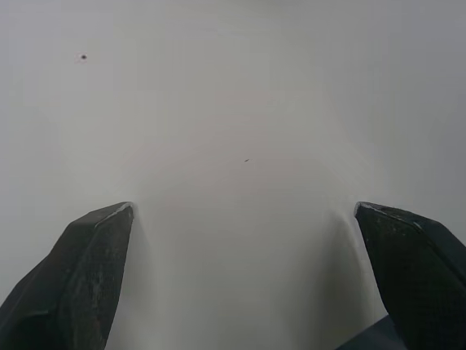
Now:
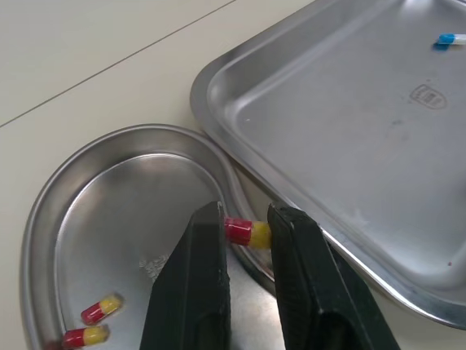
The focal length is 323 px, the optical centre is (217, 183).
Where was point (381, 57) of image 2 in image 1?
out of view
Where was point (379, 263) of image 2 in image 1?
out of view
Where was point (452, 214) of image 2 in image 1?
out of view
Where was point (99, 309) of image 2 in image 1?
out of view
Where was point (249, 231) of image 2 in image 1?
moved
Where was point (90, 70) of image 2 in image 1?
out of view
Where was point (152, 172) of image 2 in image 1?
out of view
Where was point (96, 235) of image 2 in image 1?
out of view
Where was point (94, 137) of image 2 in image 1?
out of view
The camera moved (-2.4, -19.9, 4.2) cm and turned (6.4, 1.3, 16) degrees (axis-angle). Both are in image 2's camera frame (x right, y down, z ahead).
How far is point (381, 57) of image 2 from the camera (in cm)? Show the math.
Match in image 1: out of view, so can't triangulate
Depth ≈ 24.9 cm
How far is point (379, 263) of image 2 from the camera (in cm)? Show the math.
Match in image 1: out of view, so can't triangulate
Depth ≈ 13.8 cm
